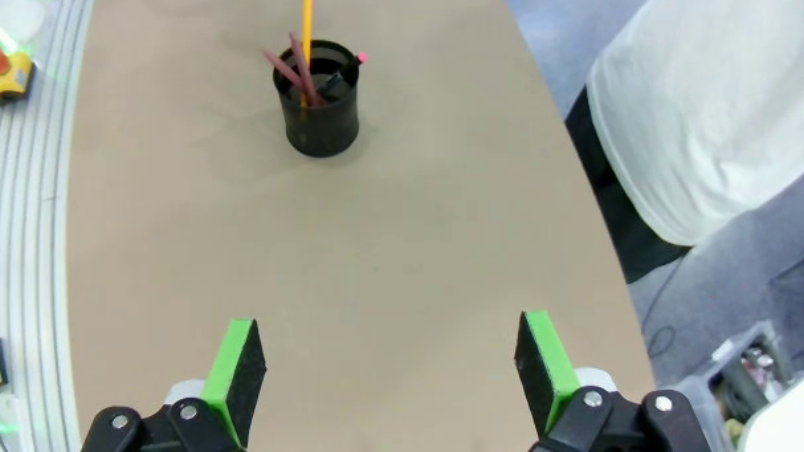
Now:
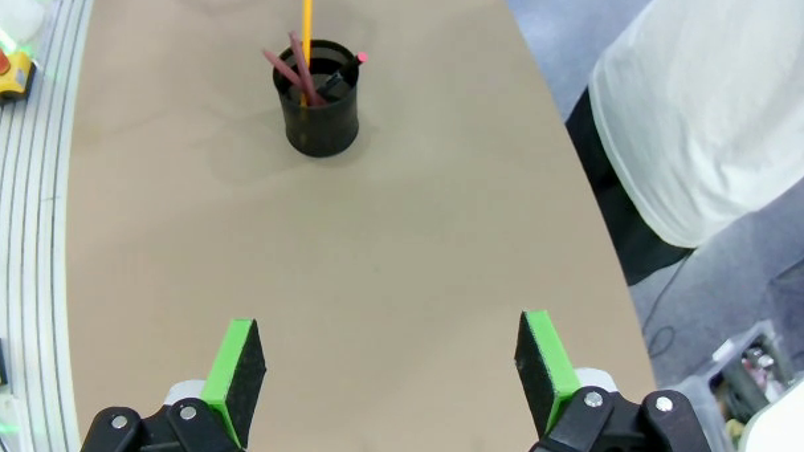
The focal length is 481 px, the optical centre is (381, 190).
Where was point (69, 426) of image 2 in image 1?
[70, 424]
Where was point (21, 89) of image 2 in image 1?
[22, 89]
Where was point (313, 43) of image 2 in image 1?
[313, 43]
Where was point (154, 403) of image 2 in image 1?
[154, 403]
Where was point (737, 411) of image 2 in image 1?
[736, 411]
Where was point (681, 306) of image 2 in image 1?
[681, 306]
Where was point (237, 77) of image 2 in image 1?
[237, 77]
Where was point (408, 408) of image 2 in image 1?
[408, 408]
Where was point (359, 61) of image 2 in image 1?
[359, 61]
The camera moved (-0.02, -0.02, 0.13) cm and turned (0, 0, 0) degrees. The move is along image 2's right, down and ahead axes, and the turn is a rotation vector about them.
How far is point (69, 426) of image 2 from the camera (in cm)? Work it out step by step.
Match in image 1: (70, 424)
Lens distortion: too large to triangulate
Estimated depth ≈ 49.1 cm
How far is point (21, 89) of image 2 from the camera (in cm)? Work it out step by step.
Match in image 1: (22, 89)
Lens distortion: too large to triangulate
Estimated depth ≈ 66.6 cm
